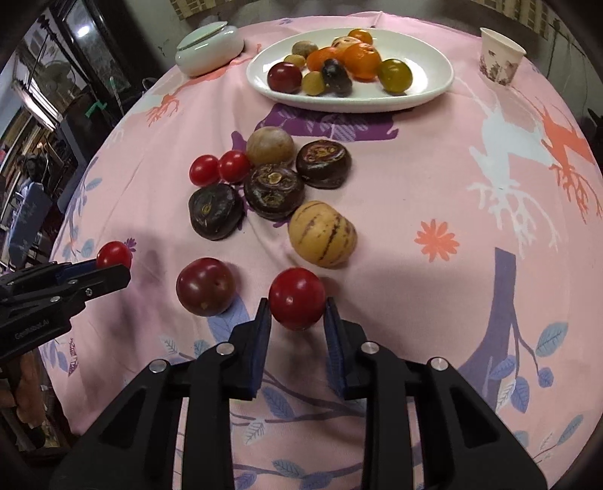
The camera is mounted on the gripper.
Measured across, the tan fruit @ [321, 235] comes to 4 centimeters.
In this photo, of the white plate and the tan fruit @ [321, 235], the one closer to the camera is the tan fruit.
